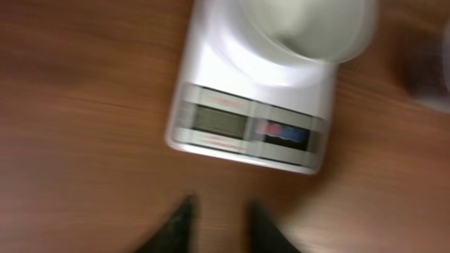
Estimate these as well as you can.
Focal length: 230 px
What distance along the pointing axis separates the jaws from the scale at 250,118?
Approx. 0.137 metres.
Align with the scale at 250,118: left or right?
Right.
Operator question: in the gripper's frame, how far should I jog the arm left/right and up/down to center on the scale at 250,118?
Right: 0.026 metres, down: 0.020 metres.
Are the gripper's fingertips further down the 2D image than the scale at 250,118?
Yes.
